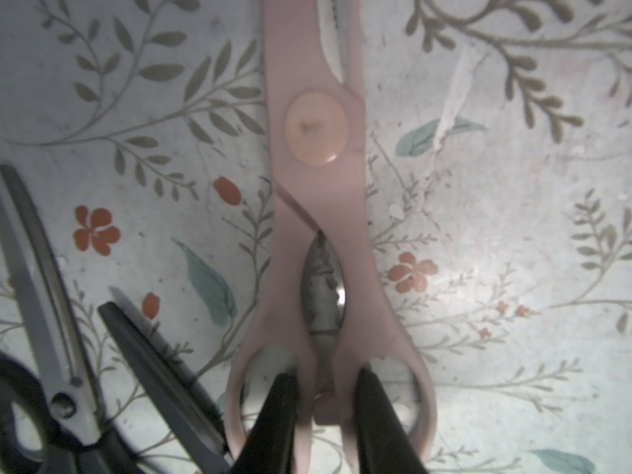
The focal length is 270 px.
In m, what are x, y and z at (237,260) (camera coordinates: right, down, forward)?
(-0.025, 0.007, 0.087)

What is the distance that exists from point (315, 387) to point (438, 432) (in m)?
0.050

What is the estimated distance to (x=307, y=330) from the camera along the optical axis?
0.089 metres

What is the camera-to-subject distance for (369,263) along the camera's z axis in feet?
0.264

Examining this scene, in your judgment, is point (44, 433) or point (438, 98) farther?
point (44, 433)

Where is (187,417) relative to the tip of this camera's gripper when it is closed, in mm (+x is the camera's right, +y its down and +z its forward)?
(-50, 12, 3)

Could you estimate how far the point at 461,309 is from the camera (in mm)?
85

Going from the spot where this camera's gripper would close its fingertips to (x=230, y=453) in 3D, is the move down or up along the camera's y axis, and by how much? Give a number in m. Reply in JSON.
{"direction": "down", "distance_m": 0.027}

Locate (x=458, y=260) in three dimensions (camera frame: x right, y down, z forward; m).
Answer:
(0.044, 0.007, 0.081)

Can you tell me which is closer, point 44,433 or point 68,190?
point 68,190

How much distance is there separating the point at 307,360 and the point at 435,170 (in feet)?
0.226

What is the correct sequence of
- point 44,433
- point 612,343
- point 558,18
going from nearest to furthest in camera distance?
1. point 558,18
2. point 612,343
3. point 44,433

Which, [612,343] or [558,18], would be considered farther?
[612,343]

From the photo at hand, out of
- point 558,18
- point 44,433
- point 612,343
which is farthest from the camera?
point 44,433

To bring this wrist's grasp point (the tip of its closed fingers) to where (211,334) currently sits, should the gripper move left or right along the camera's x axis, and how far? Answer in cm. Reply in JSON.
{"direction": "left", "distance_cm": 4.0}

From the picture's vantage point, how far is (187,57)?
0.073 metres

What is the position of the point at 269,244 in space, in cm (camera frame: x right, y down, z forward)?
(-1.5, 0.2, 8.5)

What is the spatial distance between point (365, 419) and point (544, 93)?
0.308 ft

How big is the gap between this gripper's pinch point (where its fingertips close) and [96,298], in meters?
0.086

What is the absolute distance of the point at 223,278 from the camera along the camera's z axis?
9.0 cm

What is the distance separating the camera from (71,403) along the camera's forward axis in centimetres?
10.2

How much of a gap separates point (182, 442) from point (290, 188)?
9.8cm

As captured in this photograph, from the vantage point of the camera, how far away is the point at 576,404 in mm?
90

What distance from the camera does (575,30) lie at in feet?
0.208

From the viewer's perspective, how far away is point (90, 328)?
10.0cm

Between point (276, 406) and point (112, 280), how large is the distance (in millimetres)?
69

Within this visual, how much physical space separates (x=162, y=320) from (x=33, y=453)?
0.095 metres
